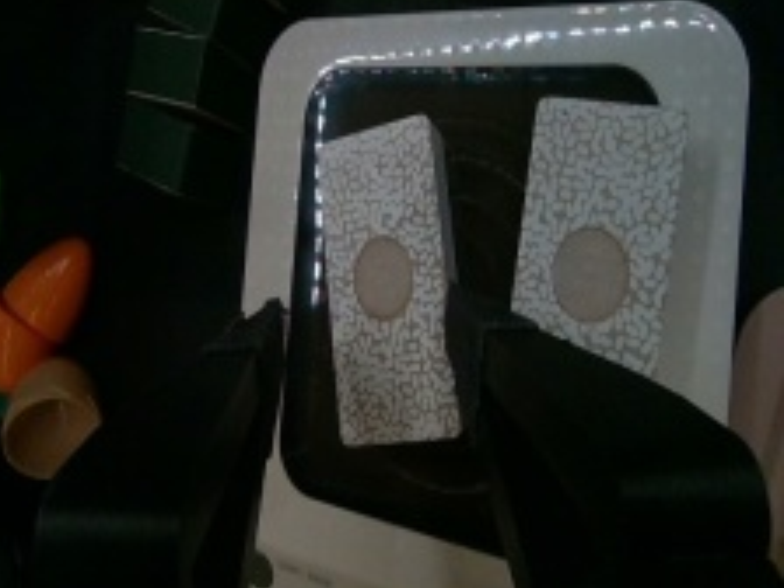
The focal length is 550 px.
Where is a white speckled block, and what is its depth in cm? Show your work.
Location: (386, 232)
Endpoints: (331, 286), (453, 275)
Apparent size = √((453 − 331)² + (286 − 275)²) = 122 px
Real size ≈ 3.7 cm
Depth = focal length × real size / apparent size = 550 × 3.7 / 122 = 16.7 cm
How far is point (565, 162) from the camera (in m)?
0.14
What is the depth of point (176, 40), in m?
0.22
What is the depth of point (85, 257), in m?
0.27
